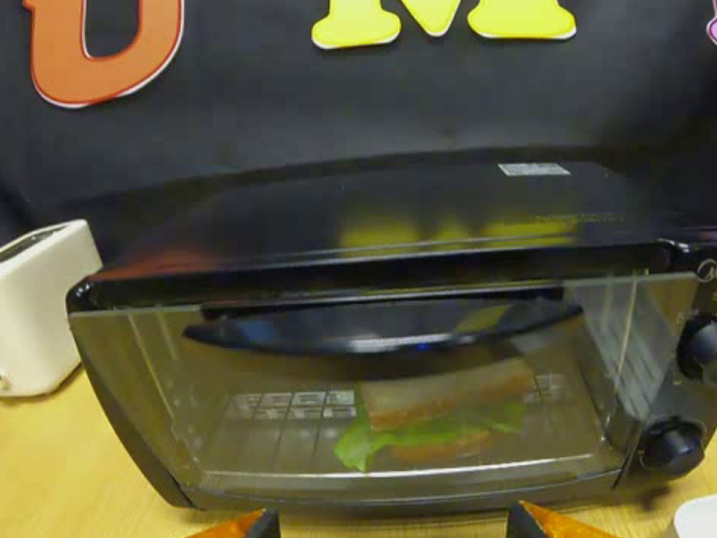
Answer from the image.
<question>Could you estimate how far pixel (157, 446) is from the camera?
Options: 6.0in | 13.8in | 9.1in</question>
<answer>9.1in</answer>
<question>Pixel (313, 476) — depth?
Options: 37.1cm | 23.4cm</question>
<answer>23.4cm</answer>
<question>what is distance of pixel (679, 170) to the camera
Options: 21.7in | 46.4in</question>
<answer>21.7in</answer>
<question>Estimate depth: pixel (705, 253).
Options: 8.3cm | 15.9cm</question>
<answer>15.9cm</answer>
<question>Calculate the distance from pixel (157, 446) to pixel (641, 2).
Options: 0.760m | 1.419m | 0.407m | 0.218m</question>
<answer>0.760m</answer>
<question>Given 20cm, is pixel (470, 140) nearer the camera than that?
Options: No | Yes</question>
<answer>No</answer>
